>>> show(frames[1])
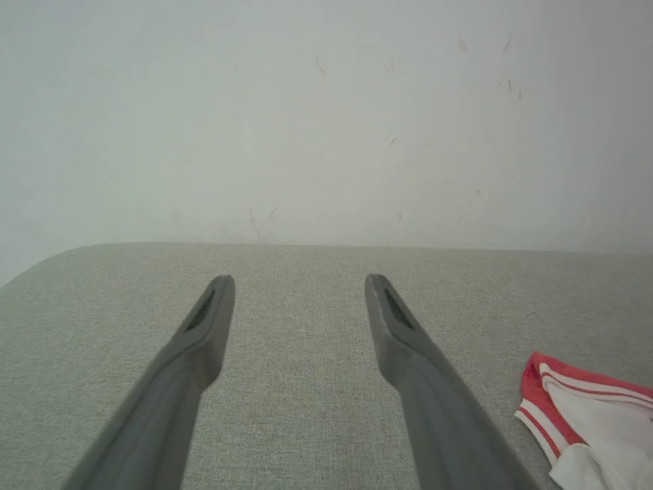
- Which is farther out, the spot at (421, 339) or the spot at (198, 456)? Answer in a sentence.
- The spot at (198, 456) is deeper.
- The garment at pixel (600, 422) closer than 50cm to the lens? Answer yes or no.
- yes
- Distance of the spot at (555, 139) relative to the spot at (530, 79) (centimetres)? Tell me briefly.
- About 10.5cm.
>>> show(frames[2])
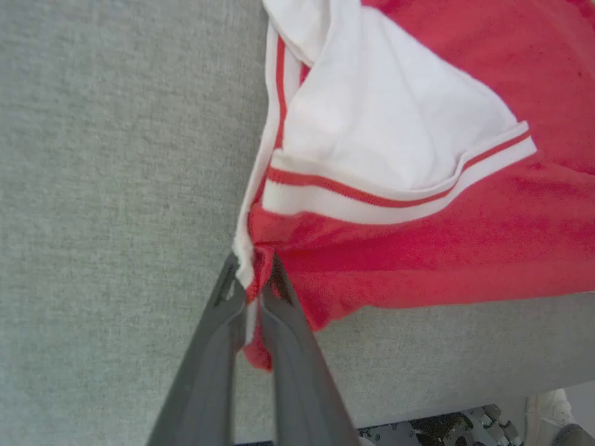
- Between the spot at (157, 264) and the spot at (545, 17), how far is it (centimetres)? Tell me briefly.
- Close to 24.6cm.
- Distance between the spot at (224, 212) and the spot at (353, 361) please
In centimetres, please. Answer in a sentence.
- I'd say 9.4cm.
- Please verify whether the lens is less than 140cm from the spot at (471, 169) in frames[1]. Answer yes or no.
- yes
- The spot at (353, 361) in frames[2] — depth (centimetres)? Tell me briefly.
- Roughly 14.9cm from the viewpoint.
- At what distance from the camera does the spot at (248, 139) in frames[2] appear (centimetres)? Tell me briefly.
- Roughly 11.5cm from the viewpoint.
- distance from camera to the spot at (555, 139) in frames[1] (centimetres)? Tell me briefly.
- Close to 52.3cm.
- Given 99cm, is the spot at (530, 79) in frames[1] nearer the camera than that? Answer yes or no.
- yes
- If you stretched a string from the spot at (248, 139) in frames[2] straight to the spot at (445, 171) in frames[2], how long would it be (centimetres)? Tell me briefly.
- Roughly 8.6cm.
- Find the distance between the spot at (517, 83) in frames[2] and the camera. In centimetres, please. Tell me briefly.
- 17.4cm or so.
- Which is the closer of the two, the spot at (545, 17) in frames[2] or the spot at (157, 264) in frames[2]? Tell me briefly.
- the spot at (157, 264) in frames[2]
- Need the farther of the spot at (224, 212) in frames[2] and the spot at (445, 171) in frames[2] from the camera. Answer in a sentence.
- The spot at (445, 171) in frames[2] lies farther out.
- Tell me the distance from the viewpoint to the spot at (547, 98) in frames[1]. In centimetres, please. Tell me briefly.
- About 49.3cm from the camera.
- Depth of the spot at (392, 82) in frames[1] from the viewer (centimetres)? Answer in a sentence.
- I'd say 48.5cm.
